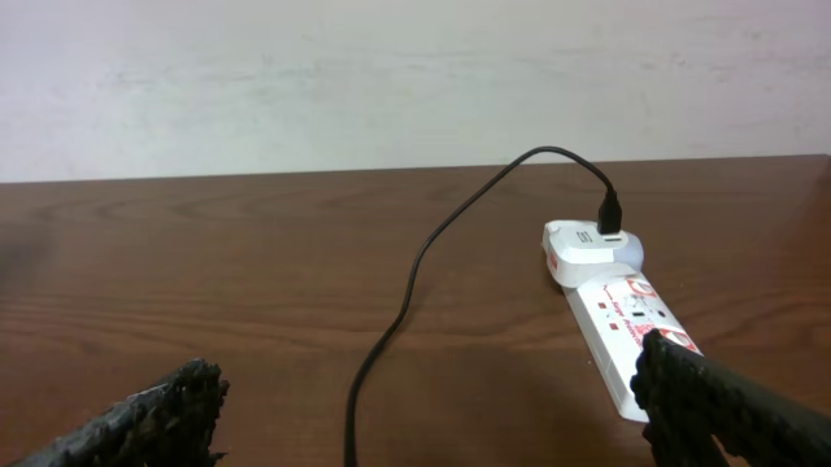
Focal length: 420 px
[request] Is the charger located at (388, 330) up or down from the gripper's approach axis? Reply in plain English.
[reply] To aim directly at the charger located at (388, 330), the end effector must shift, in its own frame, down.
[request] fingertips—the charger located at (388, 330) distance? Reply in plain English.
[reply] From the fingertips, the distance to the charger located at (388, 330) comes to 24.8 cm.
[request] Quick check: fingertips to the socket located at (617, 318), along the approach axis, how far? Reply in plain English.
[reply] The fingertips would come level with the socket located at (617, 318) after a forward move of 18.1 cm.
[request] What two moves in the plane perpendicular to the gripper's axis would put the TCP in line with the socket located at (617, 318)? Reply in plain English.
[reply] The sideways and vertical offset from the gripper's axis to the socket located at (617, 318) is 14.9 cm to the right and 11.3 cm down.
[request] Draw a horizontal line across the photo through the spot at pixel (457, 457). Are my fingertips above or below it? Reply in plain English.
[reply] The fingertips appear above the spot at pixel (457, 457) in the photo.
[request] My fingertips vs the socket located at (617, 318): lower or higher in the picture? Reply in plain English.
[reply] The fingertips are lower in the picture.
